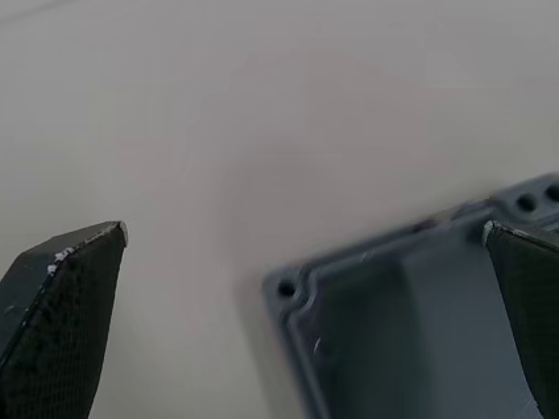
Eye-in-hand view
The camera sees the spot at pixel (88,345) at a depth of 0.078 metres.
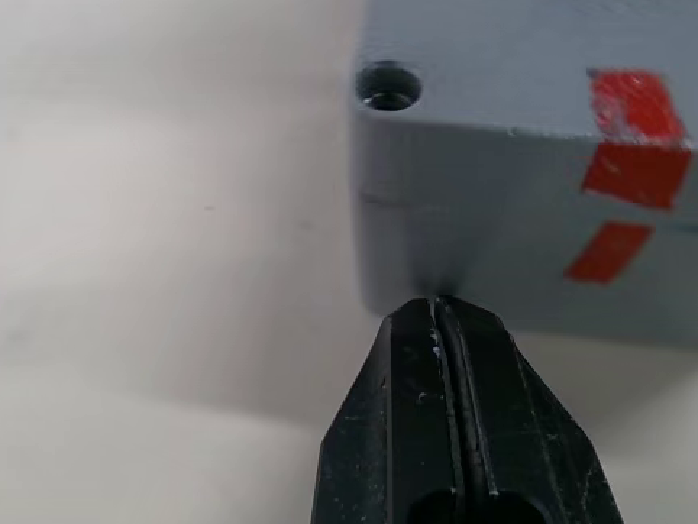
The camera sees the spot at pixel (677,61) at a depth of 0.065 metres.
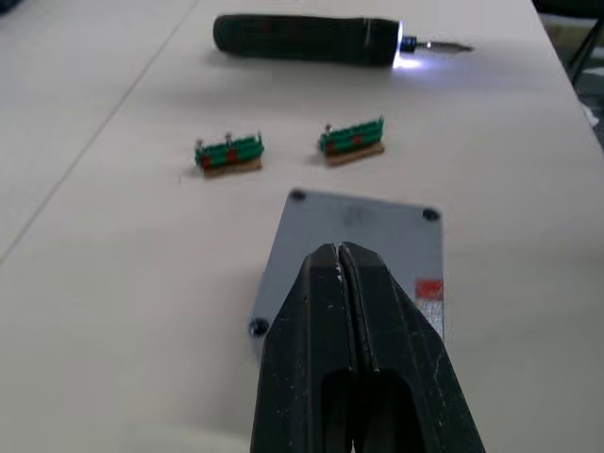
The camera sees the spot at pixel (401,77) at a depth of 0.326 metres.
